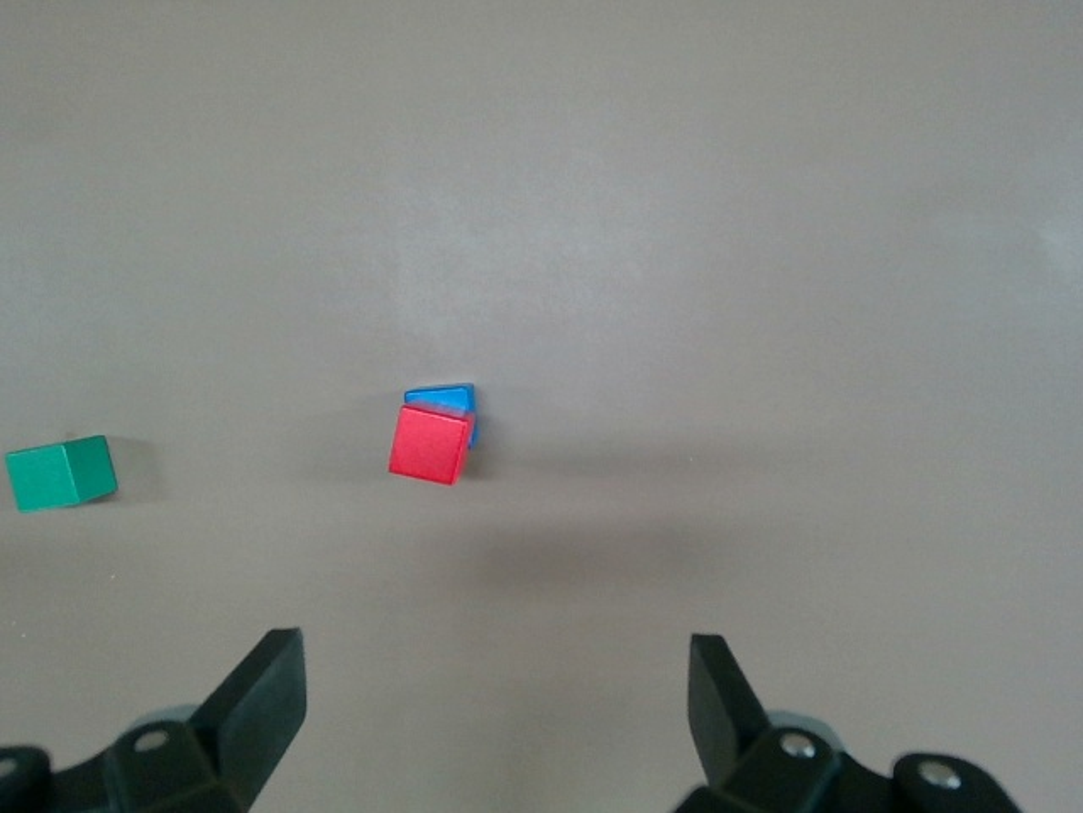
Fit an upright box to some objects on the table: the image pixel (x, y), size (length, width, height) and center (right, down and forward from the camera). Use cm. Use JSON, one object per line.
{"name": "green cube", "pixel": [70, 473], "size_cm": [5.8, 5.0, 4.9], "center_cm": [-39.3, 5.4, 54.3]}

